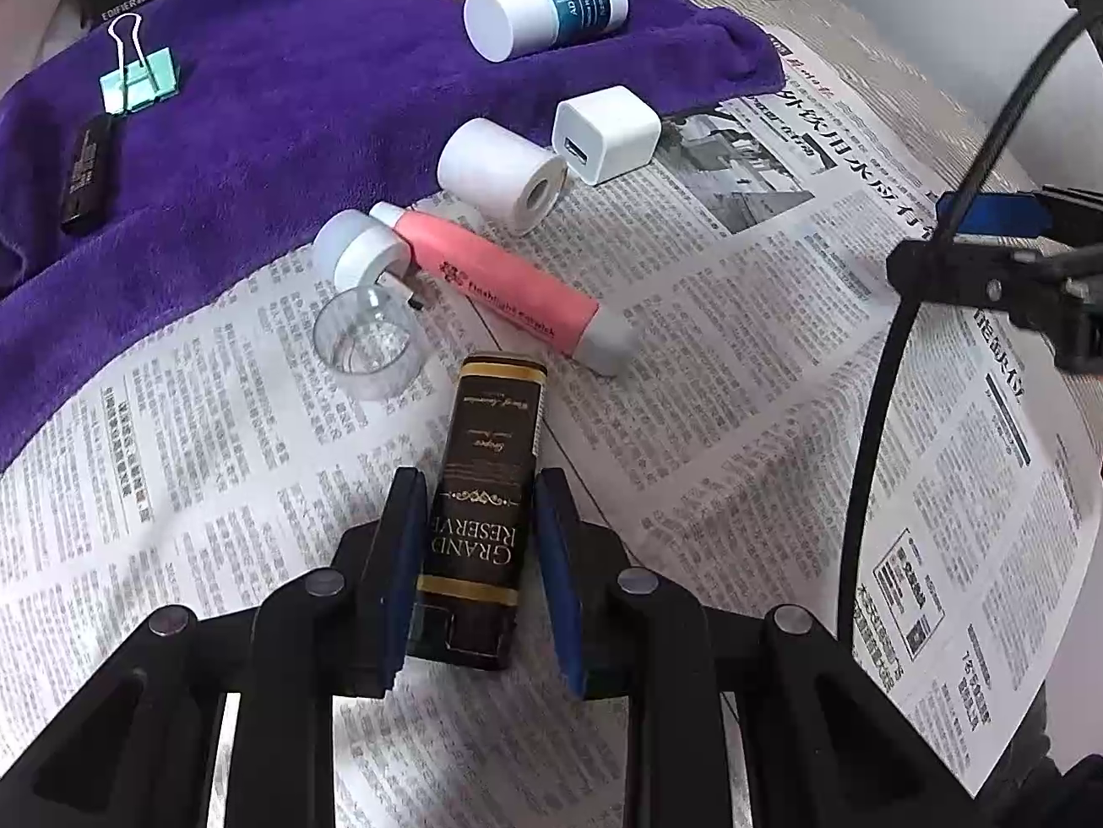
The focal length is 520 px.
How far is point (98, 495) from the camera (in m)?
0.122
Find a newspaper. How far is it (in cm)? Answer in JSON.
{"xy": [741, 374], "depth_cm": 14.2}
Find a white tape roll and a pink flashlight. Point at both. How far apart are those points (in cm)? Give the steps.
White tape roll: pixel (500, 176), depth ≈ 14.6 cm
Pink flashlight: pixel (513, 298), depth ≈ 14.1 cm
Difference in the image plane ≈ 3.7 cm
Depth difference = 14.6 − 14.1 = 0.5 cm
Total distance = √(difference in the image plane² + depth difference²) = √(3.7² + 0.5²) = 3.7 cm
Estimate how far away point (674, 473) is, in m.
0.128
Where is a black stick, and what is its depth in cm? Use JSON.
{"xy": [86, 171], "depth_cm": 16.4}
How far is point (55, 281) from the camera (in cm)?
11.5
